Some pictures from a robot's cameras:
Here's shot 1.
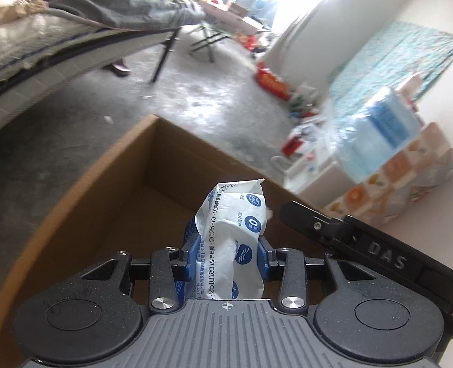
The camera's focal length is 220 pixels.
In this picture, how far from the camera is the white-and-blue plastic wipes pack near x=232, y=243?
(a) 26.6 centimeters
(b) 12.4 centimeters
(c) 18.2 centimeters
(b) 12.4 centimeters
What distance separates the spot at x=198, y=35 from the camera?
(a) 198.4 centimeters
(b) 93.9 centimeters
(a) 198.4 centimeters
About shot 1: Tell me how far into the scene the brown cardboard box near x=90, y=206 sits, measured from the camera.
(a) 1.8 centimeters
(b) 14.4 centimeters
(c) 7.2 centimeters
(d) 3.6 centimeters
(b) 14.4 centimeters
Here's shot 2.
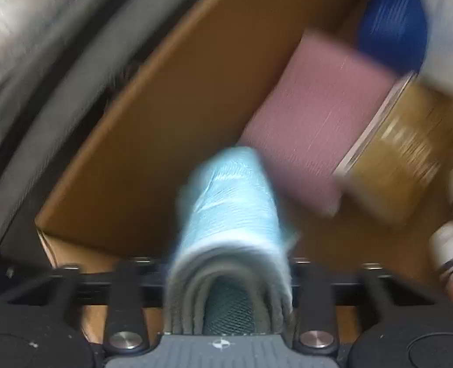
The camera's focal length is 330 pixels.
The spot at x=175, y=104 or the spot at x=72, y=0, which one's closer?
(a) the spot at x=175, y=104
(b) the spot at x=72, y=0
(a) the spot at x=175, y=104
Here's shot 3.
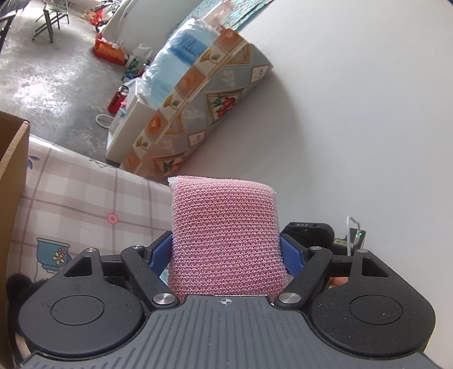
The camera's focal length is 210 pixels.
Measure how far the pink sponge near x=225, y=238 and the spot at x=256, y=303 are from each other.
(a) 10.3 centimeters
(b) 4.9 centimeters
(b) 4.9 centimeters
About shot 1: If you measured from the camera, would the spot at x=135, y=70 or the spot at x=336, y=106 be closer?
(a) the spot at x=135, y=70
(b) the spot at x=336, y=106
(a) the spot at x=135, y=70
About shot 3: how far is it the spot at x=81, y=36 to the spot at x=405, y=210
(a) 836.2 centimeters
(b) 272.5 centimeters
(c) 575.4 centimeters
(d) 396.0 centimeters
(b) 272.5 centimeters
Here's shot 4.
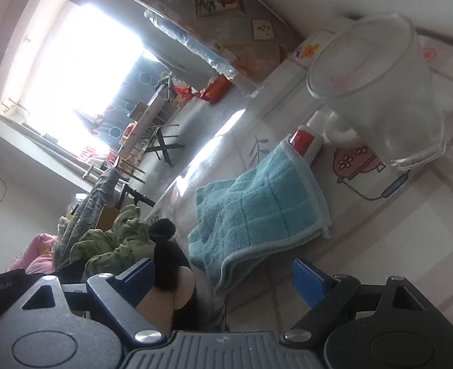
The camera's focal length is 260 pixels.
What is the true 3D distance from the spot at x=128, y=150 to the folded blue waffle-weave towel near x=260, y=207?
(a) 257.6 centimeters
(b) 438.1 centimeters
(a) 257.6 centimeters
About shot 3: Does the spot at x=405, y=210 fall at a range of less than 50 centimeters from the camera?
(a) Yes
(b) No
(a) Yes
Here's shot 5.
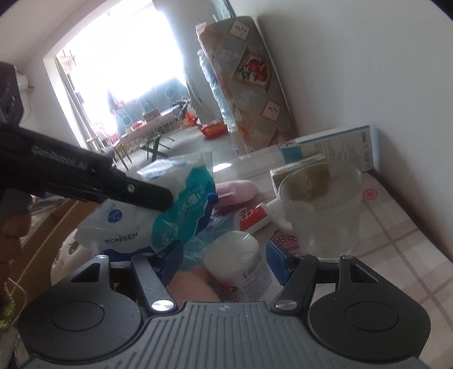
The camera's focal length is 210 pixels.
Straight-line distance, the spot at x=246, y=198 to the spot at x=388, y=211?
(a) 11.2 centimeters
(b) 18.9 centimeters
(b) 18.9 centimeters
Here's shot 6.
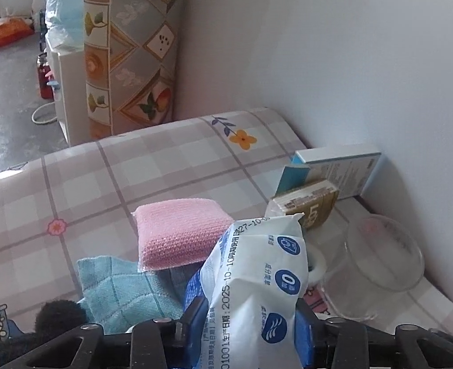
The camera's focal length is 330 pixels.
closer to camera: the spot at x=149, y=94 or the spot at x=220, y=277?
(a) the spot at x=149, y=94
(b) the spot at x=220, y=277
(b) the spot at x=220, y=277
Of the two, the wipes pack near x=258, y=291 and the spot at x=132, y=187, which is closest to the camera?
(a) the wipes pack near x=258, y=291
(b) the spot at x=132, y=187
(a) the wipes pack near x=258, y=291
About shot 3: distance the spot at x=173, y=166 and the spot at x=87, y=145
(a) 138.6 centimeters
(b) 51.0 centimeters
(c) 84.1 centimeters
(b) 51.0 centimeters
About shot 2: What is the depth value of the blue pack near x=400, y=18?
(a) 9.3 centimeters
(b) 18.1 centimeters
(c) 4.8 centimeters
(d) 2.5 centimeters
(b) 18.1 centimeters
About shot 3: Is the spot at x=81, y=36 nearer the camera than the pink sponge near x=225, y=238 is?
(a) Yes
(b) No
(b) No
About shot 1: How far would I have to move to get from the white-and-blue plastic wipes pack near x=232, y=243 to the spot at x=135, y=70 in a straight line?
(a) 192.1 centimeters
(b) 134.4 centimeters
(b) 134.4 centimeters
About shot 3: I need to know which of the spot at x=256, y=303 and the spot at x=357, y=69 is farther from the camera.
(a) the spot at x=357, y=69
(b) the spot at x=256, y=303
(a) the spot at x=357, y=69
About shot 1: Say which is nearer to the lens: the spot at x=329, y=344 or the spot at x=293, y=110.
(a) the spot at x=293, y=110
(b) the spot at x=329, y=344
(b) the spot at x=329, y=344
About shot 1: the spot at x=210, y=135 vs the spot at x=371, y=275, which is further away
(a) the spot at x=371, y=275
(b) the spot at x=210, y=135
(b) the spot at x=210, y=135
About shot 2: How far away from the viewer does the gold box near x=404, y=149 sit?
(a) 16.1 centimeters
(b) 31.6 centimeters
(a) 16.1 centimeters
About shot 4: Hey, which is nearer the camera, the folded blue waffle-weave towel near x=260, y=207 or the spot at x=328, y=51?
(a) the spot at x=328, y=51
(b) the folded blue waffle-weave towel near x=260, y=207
(a) the spot at x=328, y=51
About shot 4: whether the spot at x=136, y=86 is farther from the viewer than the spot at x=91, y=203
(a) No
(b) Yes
(b) Yes
